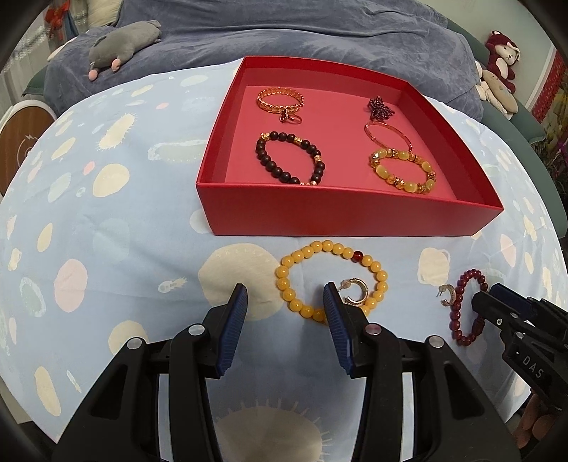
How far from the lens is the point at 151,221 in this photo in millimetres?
142

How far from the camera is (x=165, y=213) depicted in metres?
0.15

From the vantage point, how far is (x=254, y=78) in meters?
0.24

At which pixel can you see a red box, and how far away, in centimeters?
[341,217], 12.4 centimeters

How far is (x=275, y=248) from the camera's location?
0.14 meters

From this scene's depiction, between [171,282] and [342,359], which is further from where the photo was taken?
[171,282]

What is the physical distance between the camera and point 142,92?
0.847 feet

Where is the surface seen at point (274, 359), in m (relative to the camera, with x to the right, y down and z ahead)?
(-0.005, 0.072, 0.107)

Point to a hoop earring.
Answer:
(357, 293)

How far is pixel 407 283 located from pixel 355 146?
0.14m

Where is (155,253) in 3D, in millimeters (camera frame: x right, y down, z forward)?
(-88, 15, 130)

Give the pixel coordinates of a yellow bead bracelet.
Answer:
[302,258]

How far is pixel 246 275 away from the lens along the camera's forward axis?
13.0 centimetres

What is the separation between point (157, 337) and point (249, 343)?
0.06m

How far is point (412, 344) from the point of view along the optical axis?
0.07 m

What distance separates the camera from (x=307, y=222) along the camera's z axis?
0.424 ft

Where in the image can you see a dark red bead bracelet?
(455, 321)

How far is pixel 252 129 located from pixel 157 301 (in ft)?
0.57

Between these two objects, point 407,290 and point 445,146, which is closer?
point 407,290

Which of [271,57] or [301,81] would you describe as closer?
[271,57]

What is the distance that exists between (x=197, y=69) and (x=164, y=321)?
1.362 feet

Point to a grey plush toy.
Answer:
(121, 41)
